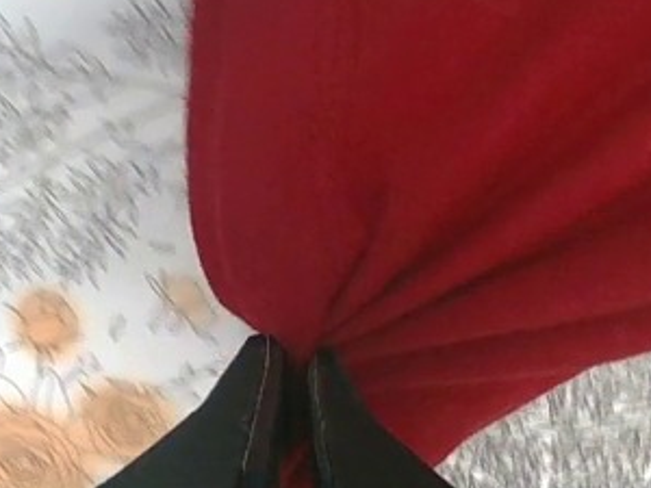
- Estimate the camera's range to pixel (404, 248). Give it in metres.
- 0.186 metres.
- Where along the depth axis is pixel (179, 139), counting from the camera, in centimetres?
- 21.2 centimetres.
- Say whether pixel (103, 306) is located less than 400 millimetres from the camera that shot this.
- Yes.
